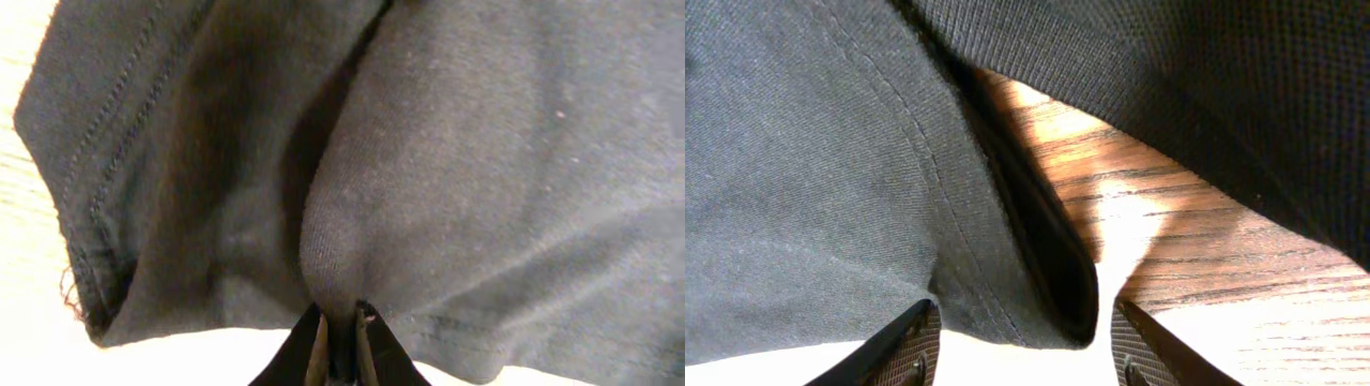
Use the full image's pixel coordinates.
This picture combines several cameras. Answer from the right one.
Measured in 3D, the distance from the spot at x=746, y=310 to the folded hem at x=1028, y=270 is 15.1 centimeters.
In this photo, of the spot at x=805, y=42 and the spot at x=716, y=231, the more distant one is the spot at x=716, y=231.
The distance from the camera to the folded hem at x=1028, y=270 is 7.5 centimeters.
